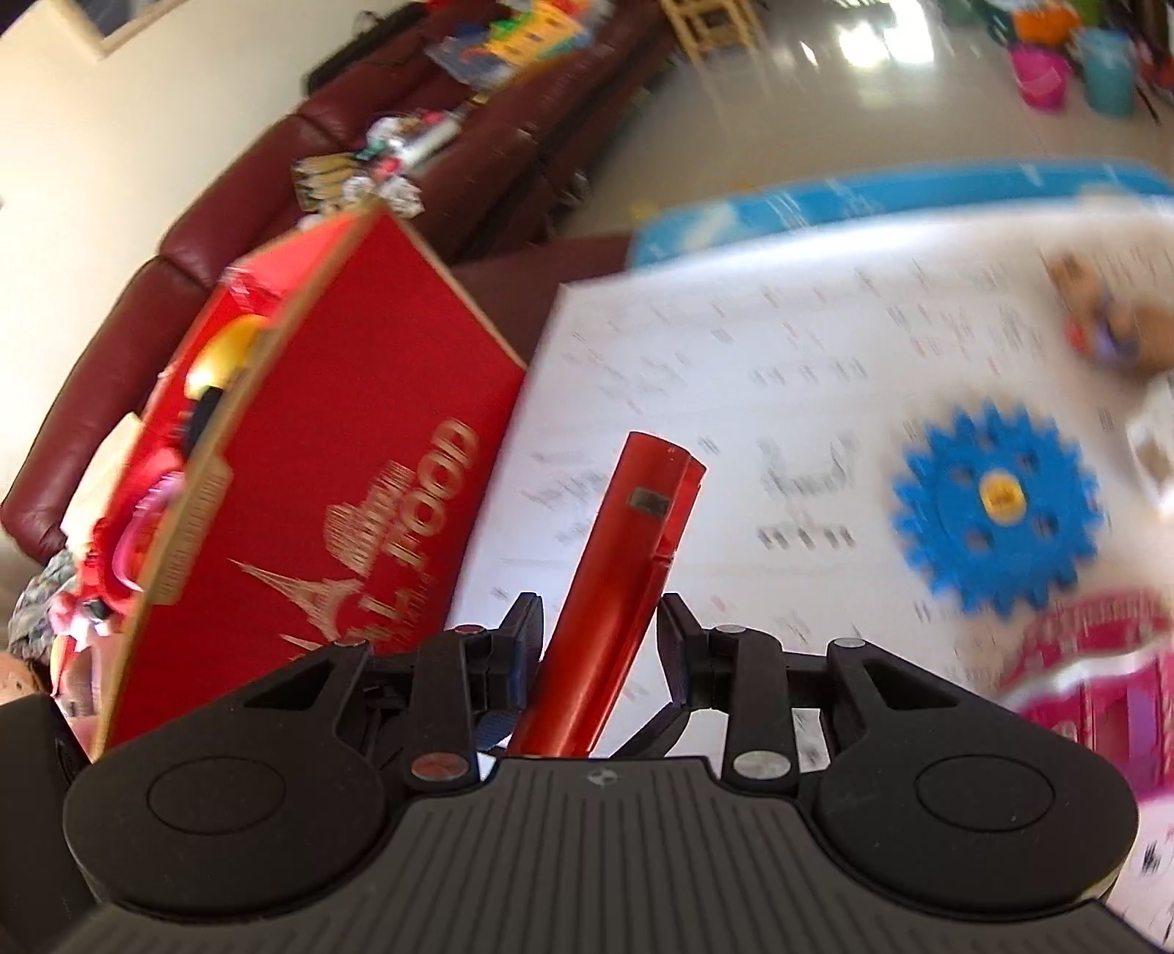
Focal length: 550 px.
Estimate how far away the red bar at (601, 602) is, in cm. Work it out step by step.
True size: about 2.2 cm
Edge pixels: (569, 590), (651, 621)
Apparent size = sqrt((651 - 569)^2 + (621 - 590)^2) = 88 px
Depth = focal length * true size / apparent size = 550 * 2.2 / 88 = 13.8 cm
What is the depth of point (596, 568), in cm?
13.1
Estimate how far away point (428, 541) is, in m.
0.410
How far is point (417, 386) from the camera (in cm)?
38.4
